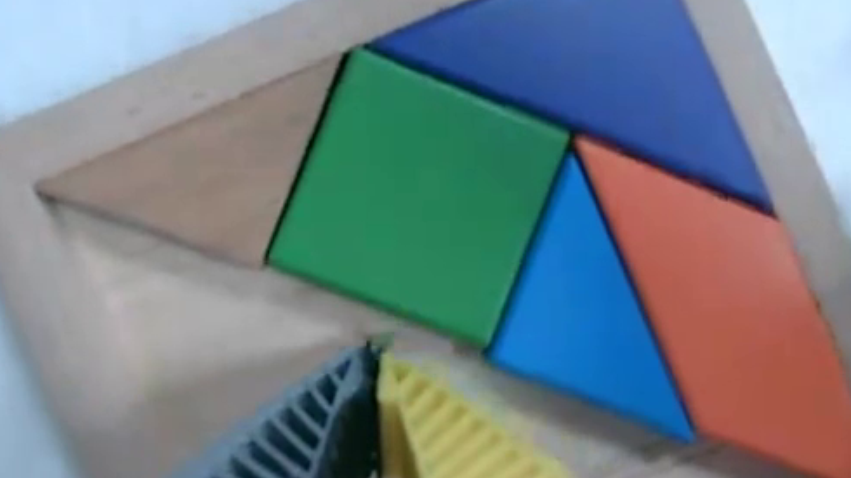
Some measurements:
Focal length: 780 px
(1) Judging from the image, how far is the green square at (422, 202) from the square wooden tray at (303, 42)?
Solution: 31 millimetres
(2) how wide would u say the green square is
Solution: 36 millimetres
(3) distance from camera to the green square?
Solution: 119 millimetres
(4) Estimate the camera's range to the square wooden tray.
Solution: 121 millimetres
